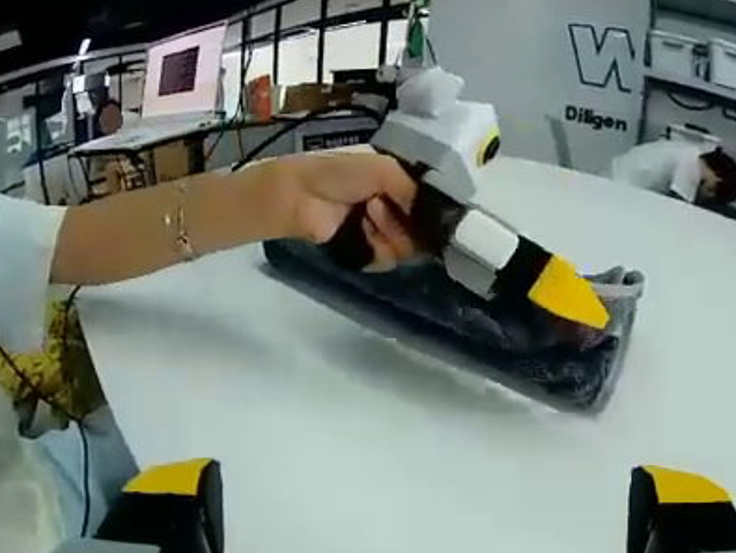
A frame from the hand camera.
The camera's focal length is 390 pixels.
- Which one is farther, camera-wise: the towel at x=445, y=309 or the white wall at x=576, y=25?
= white wall
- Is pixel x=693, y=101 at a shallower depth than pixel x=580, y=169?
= Yes
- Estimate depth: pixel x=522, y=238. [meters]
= 0.22
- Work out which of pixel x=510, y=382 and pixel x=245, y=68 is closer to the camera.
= pixel x=510, y=382
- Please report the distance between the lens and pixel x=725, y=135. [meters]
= 1.60
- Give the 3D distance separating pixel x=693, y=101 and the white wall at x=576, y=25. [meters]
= 0.98
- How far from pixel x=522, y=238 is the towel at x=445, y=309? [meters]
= 0.08
